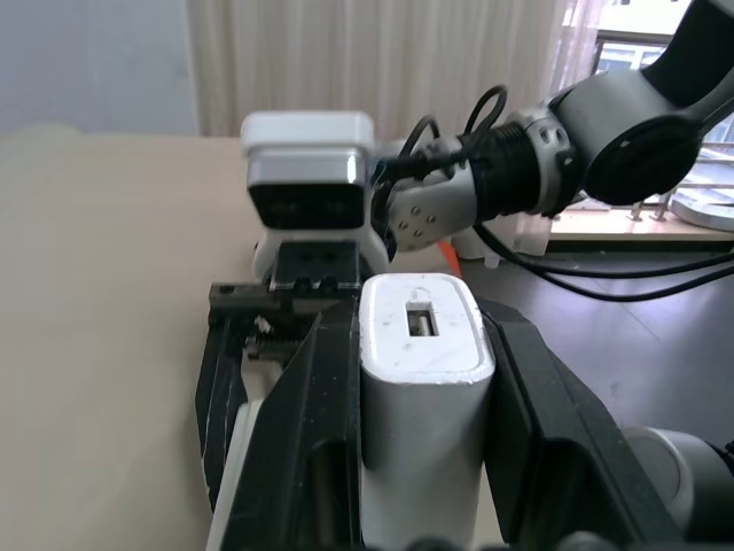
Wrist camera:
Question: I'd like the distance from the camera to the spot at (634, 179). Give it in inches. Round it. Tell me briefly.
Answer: 11 inches from the camera.

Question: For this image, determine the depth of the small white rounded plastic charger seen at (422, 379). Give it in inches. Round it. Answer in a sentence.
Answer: The small white rounded plastic charger seen at (422, 379) sits about 3 inches away.

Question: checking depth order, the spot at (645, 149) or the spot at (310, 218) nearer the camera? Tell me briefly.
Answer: Going with the spot at (310, 218).

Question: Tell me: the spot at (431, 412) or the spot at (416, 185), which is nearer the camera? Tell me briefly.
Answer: The spot at (431, 412).

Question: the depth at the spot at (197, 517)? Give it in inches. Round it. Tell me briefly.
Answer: Depth: 7 inches.

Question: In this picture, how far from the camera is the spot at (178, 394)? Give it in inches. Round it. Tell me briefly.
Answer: Somewhere near 9 inches.

